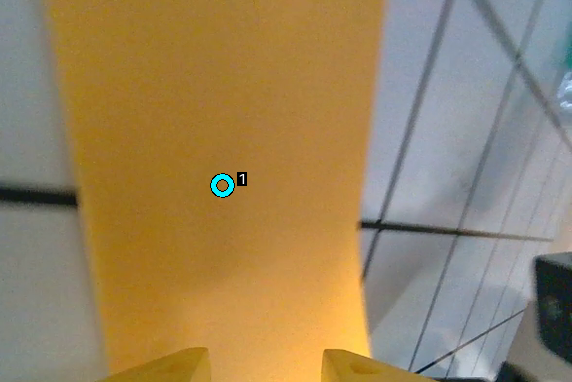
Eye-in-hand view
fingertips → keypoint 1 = 4.6 centimeters
